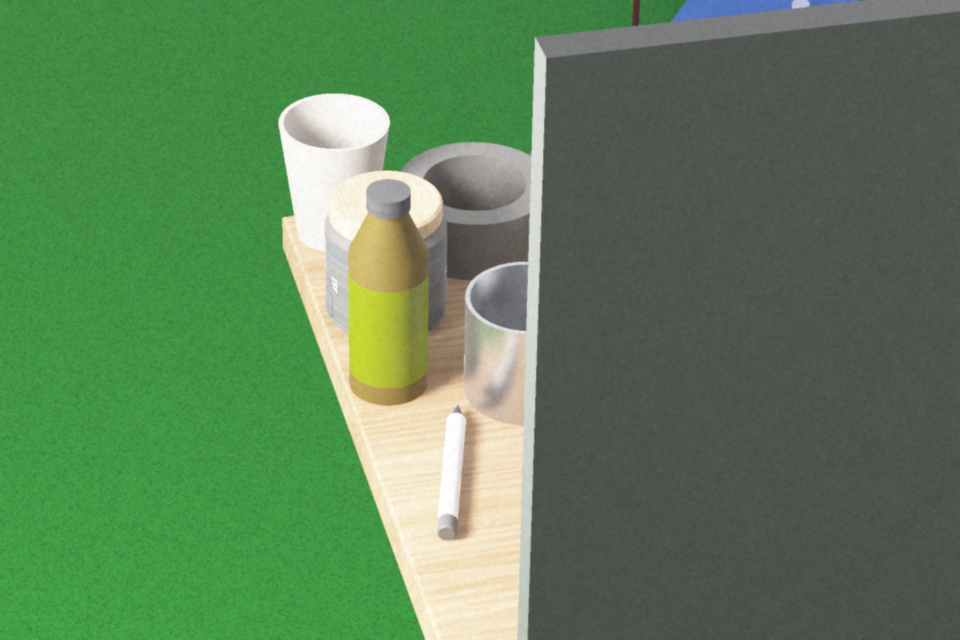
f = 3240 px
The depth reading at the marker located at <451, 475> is 2.13 m.
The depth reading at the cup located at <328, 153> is 2.31 m.
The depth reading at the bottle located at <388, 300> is 2.16 m.
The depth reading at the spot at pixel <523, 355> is 2.16 m.
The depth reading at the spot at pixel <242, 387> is 3.29 m.
